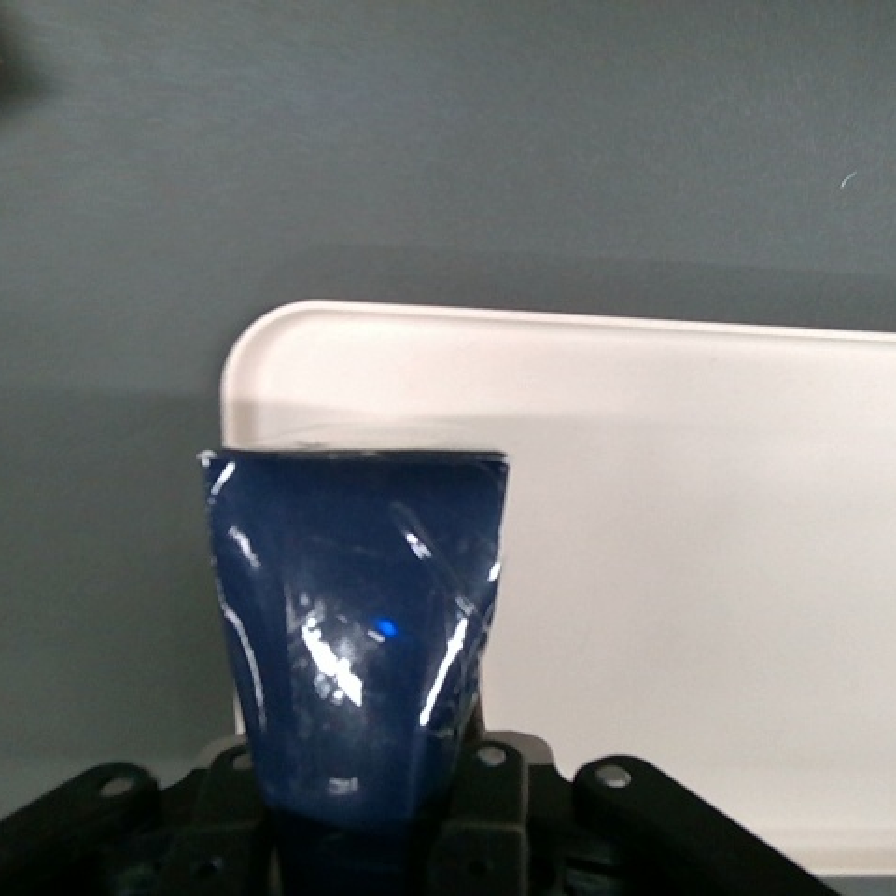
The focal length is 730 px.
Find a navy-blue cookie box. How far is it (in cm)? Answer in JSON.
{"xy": [357, 616], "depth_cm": 10.1}
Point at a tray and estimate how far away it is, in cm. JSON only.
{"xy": [727, 562], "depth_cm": 26.8}
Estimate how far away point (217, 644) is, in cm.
27.3
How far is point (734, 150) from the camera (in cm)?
23.7
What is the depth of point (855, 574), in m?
0.275
